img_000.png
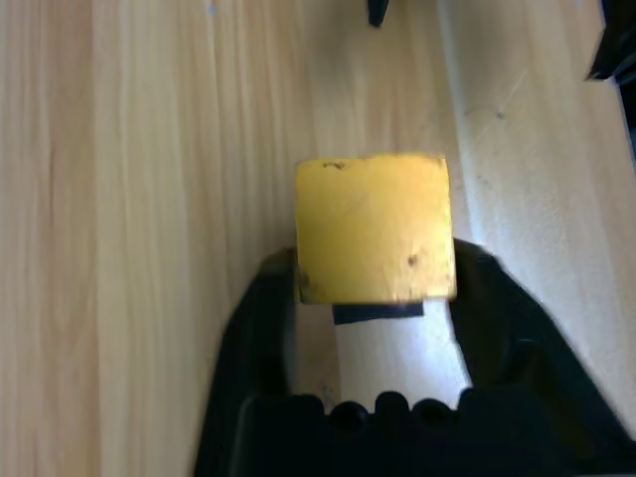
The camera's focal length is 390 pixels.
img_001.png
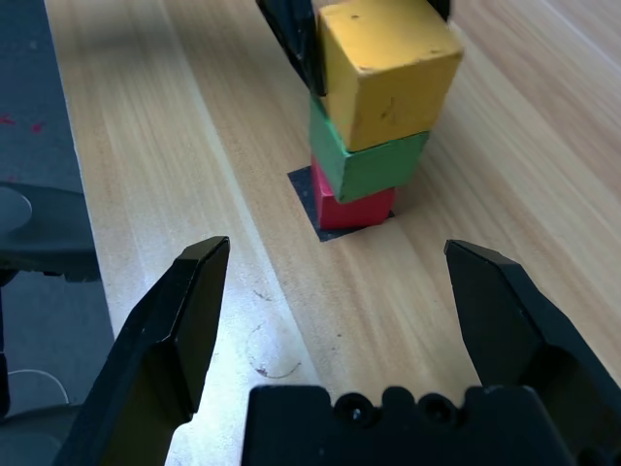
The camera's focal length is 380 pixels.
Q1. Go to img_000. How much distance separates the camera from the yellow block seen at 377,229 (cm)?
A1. 10.5

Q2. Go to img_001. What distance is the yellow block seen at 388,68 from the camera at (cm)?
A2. 13.5

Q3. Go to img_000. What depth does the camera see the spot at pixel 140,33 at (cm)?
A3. 23.2

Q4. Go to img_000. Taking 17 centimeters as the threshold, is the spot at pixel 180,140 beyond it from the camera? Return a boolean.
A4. true

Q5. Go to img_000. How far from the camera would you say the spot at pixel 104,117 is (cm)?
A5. 22.9

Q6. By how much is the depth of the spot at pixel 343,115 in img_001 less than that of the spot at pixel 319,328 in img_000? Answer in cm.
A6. 5.8

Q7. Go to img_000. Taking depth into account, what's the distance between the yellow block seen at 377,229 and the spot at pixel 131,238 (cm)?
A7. 17.2

